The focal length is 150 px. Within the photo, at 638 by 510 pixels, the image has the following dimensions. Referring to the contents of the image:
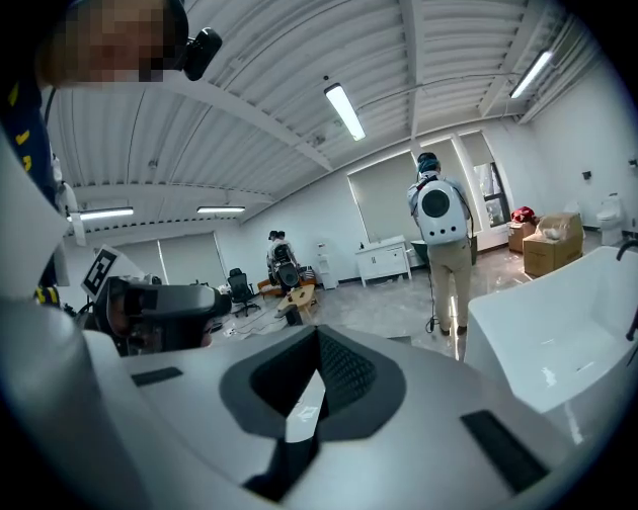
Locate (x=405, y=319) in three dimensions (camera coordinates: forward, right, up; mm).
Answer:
(1649, 1063, -797)

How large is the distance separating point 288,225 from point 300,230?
44.0cm

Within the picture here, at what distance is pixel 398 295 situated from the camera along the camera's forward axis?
2.285 metres

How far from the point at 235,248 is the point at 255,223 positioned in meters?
1.200

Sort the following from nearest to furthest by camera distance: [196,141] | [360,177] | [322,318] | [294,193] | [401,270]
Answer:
[196,141] → [322,318] → [401,270] → [360,177] → [294,193]

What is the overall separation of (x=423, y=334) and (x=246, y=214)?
560.7cm

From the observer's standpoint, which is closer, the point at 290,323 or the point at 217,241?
the point at 290,323

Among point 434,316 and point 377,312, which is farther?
point 377,312

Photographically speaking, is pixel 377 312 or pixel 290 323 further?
pixel 377 312

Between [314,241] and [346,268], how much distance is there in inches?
44.48

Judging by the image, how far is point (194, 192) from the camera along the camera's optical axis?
2.349 m

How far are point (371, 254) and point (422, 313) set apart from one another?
5.205 feet

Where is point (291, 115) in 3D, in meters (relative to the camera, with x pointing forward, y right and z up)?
(1.602, -0.380, 1.896)

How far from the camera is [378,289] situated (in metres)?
2.806

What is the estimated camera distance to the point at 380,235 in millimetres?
3391

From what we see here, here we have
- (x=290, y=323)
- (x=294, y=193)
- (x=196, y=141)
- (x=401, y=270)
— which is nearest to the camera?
(x=290, y=323)

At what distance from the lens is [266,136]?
1848 millimetres

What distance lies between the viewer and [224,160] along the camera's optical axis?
2007mm

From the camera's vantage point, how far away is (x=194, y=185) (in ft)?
7.474

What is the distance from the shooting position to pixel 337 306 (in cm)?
269.2

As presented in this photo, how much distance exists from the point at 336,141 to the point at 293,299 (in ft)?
9.823

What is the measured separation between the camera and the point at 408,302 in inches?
78.26

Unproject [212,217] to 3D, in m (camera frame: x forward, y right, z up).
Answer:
(4.172, -3.408, 1.194)
